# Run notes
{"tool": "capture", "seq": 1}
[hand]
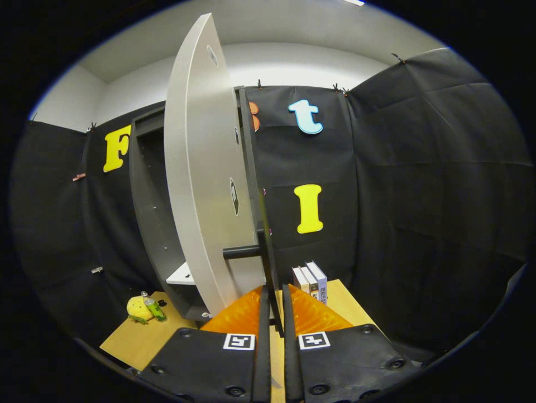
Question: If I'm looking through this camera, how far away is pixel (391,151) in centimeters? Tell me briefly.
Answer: Pixel (391,151) sits 75.3 centimetres from the camera.

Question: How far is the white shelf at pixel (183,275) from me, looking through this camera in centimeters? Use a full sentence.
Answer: The distance between the lens and the white shelf at pixel (183,275) is 53.1 centimetres.

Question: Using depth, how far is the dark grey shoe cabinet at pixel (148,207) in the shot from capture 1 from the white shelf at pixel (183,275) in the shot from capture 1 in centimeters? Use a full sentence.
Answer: The dark grey shoe cabinet at pixel (148,207) in the shot from capture 1 and the white shelf at pixel (183,275) in the shot from capture 1 are 28.6 centimetres apart.

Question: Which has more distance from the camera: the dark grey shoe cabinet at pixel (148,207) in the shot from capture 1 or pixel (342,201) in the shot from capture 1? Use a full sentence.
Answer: Given pixel (342,201) in the shot from capture 1 and the dark grey shoe cabinet at pixel (148,207) in the shot from capture 1, the farther one from the lens is pixel (342,201) in the shot from capture 1.

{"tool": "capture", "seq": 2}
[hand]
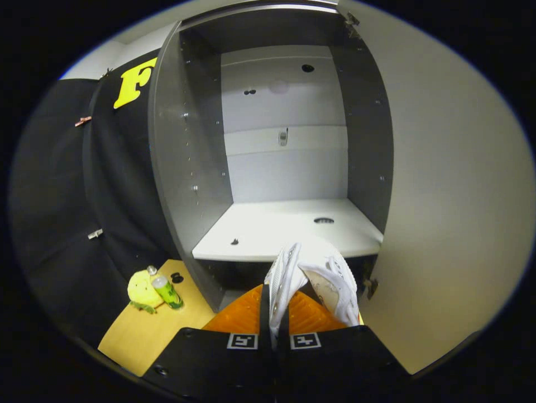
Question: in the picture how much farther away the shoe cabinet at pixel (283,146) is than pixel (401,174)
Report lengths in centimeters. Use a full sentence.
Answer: The front-to-back separation from pixel (401,174) back to the shoe cabinet at pixel (283,146) is 27.2 centimetres.

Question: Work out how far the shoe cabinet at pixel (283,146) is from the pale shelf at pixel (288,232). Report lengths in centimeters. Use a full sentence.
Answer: The estimated distance from the pale shelf at pixel (288,232) to the shoe cabinet at pixel (283,146) is 27.4 centimetres.

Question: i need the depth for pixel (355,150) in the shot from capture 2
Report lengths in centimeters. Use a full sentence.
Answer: Judging by eye, pixel (355,150) in the shot from capture 2 is 38.9 centimetres from the camera.

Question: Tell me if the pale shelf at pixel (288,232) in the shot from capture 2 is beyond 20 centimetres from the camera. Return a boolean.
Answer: true

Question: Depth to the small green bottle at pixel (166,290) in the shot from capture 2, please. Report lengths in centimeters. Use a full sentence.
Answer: The small green bottle at pixel (166,290) in the shot from capture 2 appears at a camera distance of 42.6 centimetres.

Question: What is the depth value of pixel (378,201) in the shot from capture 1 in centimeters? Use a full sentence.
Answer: The camera sees pixel (378,201) in the shot from capture 1 at a depth of 90.7 centimetres.

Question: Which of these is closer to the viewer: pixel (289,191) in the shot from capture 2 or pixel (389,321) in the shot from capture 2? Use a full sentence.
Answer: The nearer to the camera, of pixel (289,191) in the shot from capture 2 and pixel (389,321) in the shot from capture 2, is pixel (389,321) in the shot from capture 2.

